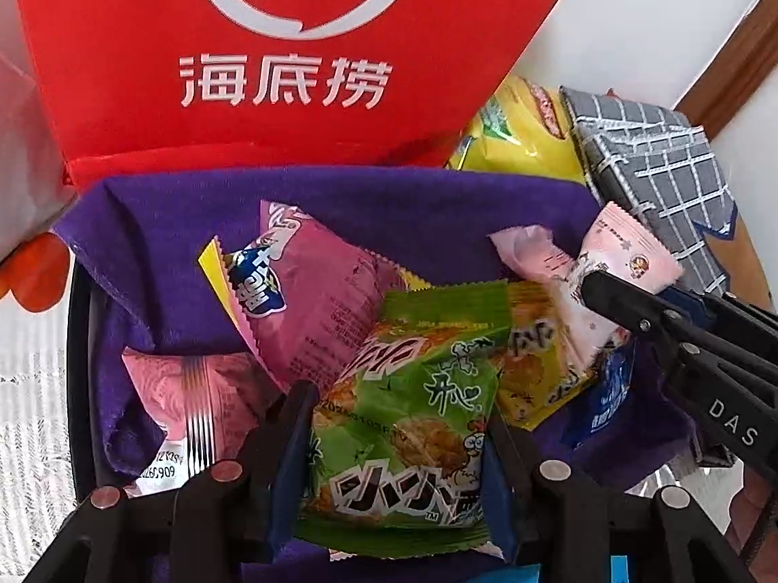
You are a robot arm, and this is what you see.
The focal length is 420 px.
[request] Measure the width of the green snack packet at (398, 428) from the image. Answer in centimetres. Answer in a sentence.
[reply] A grasp on the green snack packet at (398, 428) requires a jaw opening of about 4.3 centimetres.
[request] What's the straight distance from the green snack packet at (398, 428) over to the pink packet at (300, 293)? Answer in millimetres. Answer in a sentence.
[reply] The direct distance between the green snack packet at (398, 428) and the pink packet at (300, 293) works out to 65 millimetres.
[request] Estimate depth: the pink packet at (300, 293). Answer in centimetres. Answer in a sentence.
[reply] The pink packet at (300, 293) appears at a camera distance of 14.2 centimetres.
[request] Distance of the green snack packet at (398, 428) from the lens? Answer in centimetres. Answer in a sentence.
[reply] From the lens, the green snack packet at (398, 428) is about 9.6 centimetres away.
